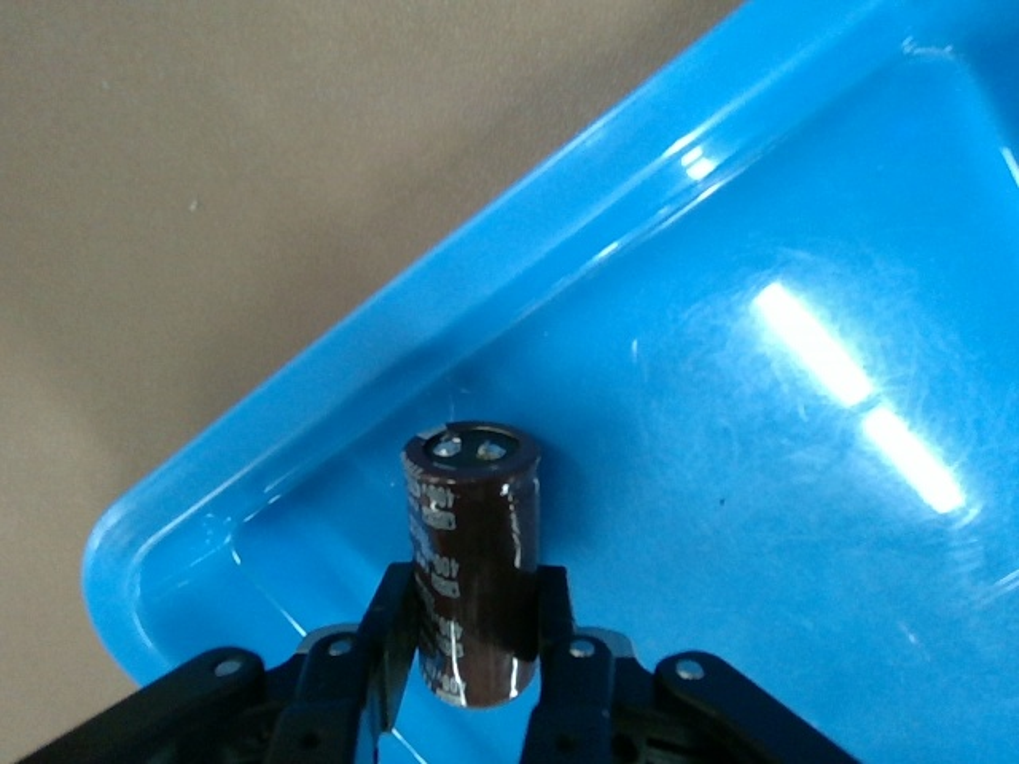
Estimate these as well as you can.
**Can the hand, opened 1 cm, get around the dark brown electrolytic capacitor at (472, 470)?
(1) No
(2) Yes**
(1)

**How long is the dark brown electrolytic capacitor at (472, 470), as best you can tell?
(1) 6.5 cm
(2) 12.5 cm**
(1)

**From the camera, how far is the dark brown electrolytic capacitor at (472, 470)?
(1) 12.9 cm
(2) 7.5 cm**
(1)

